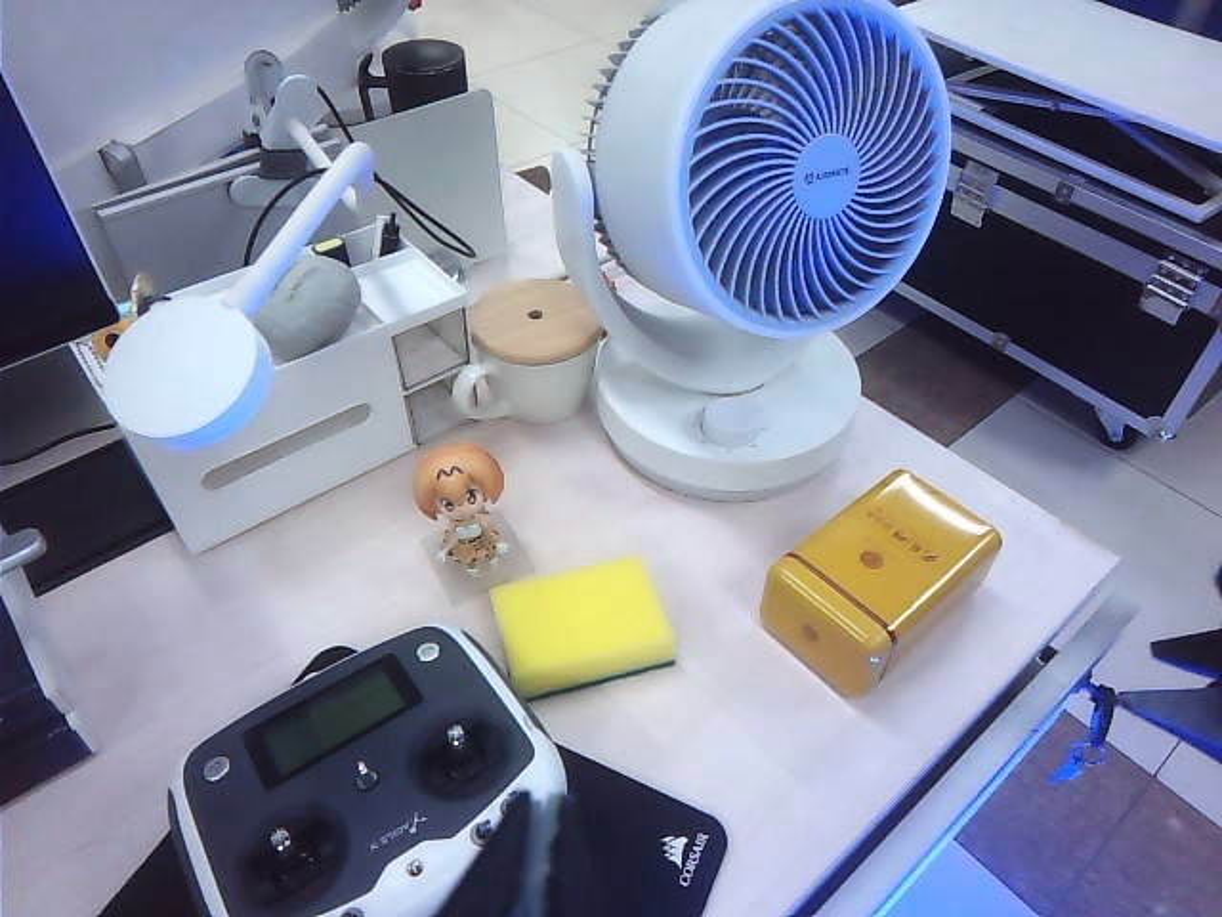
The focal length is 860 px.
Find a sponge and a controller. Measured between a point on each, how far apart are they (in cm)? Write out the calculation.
Sponge: pixel (587, 625), depth ≈ 52.9 cm
Controller: pixel (354, 793), depth ≈ 42.7 cm
Gap in the image plane ≈ 12.6 cm
Depth gap = 52.9 - 42.7 = 10.2 cm
Distance = √(gap in the image plane² + depth gap²) = √(12.6² + 10.2²) = 16.2 cm
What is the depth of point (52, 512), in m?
0.624
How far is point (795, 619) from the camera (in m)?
0.533
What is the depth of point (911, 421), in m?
1.859
